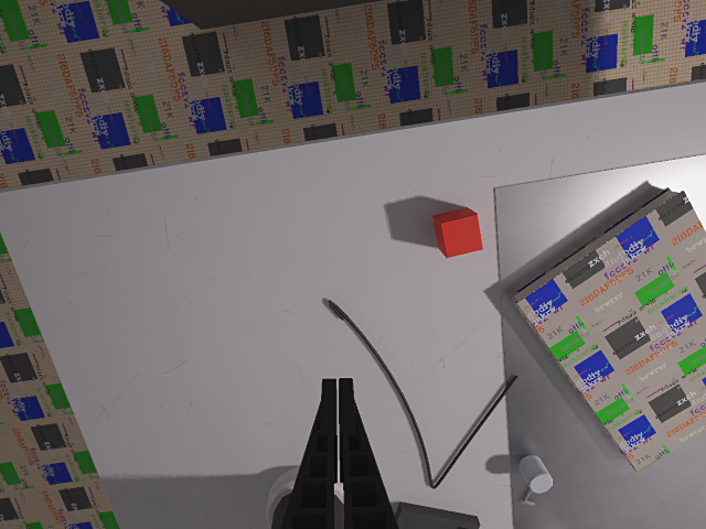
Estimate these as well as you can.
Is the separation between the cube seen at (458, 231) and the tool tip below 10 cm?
No
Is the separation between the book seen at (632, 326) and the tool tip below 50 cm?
Yes
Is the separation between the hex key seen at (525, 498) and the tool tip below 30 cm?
No
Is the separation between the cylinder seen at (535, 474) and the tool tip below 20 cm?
No
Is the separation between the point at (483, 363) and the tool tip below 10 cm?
No
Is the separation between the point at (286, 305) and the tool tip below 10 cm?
No
